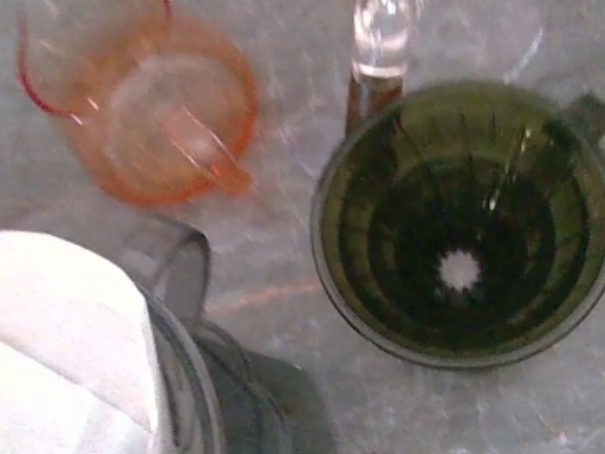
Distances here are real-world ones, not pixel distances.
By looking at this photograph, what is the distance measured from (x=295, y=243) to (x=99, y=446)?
0.658 feet

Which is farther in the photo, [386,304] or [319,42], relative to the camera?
[319,42]

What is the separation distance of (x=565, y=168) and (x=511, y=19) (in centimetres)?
12.8

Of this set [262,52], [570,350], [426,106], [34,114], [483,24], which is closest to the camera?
[426,106]

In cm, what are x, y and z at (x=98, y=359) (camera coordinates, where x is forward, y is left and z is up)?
(14.4, 4.6, -3.0)

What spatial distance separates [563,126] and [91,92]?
262 millimetres

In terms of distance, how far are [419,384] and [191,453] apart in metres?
0.18

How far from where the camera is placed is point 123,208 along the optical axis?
361mm

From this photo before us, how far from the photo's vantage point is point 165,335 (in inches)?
5.87

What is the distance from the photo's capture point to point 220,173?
0.35 m

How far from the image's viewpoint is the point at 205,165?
355 mm

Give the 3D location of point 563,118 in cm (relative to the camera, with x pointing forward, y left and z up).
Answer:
(23.6, -9.2, 3.8)

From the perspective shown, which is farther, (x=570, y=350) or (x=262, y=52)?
(x=262, y=52)

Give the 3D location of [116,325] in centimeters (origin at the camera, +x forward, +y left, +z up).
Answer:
(14.5, 4.2, -2.2)

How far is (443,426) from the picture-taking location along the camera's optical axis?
0.954 feet

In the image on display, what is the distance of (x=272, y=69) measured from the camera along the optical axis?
0.36 meters

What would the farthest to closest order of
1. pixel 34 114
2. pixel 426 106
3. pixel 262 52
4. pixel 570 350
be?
pixel 34 114
pixel 262 52
pixel 570 350
pixel 426 106

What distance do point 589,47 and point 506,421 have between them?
183mm

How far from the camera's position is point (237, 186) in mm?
348

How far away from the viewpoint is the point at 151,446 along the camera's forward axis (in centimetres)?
13.6

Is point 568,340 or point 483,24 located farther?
point 483,24

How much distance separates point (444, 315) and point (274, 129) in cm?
13.6

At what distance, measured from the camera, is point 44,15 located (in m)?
0.41
